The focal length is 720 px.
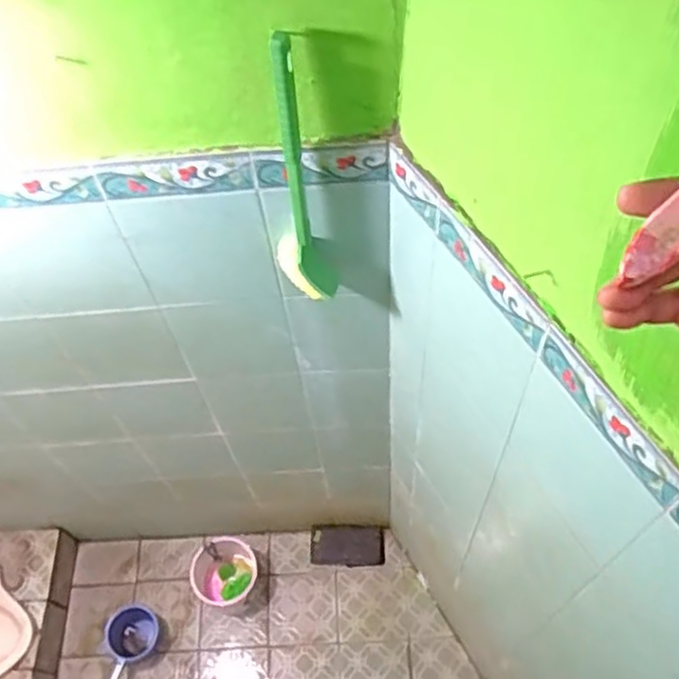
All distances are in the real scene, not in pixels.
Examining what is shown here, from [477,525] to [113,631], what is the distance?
50.64 inches

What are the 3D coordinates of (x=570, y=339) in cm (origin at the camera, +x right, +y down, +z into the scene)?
(23.6, 0.0, 73.5)

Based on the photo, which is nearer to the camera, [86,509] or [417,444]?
[417,444]

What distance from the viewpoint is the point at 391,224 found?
1.05 metres

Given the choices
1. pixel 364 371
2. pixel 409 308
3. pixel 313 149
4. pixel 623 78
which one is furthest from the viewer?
pixel 364 371

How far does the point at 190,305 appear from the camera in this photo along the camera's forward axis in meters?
1.21

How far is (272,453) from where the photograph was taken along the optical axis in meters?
1.76

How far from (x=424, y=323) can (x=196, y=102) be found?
47.2 cm

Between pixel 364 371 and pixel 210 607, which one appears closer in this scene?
pixel 364 371

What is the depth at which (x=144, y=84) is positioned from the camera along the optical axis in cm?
83.4

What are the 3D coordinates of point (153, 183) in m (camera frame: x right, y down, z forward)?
(-0.252, -0.211, 0.973)

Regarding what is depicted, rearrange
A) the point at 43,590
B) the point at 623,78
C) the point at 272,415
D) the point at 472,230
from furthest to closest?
1. the point at 43,590
2. the point at 272,415
3. the point at 472,230
4. the point at 623,78

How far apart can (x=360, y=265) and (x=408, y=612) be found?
1445 mm

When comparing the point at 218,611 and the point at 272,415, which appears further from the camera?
the point at 218,611

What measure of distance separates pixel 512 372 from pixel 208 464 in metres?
1.10

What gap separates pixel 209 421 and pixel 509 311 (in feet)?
3.11

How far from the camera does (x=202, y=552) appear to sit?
2206 millimetres

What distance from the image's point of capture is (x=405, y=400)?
1.43m

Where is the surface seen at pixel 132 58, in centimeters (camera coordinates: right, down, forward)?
(-23.0, -31.3, 80.1)

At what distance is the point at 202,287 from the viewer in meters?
1.18

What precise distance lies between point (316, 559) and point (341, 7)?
1.86m

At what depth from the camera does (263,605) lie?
7.376 ft

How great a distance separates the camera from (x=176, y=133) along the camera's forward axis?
2.976 ft
